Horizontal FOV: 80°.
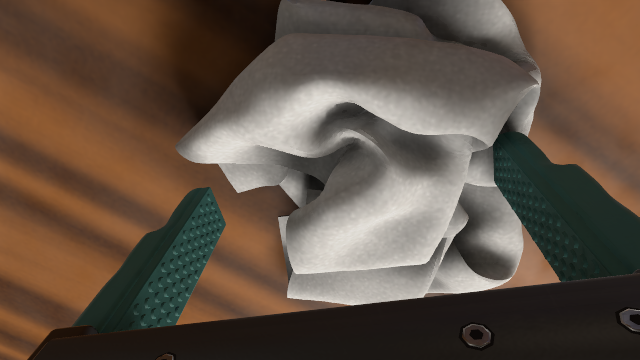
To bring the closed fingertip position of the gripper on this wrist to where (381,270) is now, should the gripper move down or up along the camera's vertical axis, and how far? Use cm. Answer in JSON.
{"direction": "down", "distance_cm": 4.0}

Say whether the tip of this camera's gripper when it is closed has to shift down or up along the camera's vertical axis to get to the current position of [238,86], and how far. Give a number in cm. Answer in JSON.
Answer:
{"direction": "up", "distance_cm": 3.3}

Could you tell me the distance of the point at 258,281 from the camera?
0.219m

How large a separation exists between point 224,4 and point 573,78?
0.467 ft

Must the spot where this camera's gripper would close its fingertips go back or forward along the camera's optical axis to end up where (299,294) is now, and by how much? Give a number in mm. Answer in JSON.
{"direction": "forward", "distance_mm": 48}

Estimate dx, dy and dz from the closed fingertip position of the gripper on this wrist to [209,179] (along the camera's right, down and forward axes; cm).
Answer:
(-6.6, -0.2, 3.6)

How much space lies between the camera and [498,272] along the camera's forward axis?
0.573ft

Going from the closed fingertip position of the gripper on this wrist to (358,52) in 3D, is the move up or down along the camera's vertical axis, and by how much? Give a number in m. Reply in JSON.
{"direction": "up", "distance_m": 0.041}

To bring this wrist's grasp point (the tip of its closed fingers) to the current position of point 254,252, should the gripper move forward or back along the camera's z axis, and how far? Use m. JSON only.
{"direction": "forward", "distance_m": 0.057}

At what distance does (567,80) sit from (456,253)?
0.084 m

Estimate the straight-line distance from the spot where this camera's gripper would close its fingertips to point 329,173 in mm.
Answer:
11

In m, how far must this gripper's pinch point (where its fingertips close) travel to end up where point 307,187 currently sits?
0.032

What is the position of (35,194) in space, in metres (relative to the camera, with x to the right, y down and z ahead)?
(-0.150, 0.008, 0.201)

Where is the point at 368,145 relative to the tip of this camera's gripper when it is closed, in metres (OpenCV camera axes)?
(0.005, -0.013, -0.025)

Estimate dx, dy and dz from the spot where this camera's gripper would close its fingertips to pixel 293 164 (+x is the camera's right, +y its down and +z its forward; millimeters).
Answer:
(-22, -8, 11)

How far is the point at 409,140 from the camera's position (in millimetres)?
135

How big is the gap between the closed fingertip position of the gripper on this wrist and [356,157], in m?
0.017

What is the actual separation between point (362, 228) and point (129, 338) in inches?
3.36

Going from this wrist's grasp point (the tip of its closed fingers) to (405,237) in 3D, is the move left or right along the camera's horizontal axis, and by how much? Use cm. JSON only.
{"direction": "right", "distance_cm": 2.2}

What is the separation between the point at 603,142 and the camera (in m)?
0.165
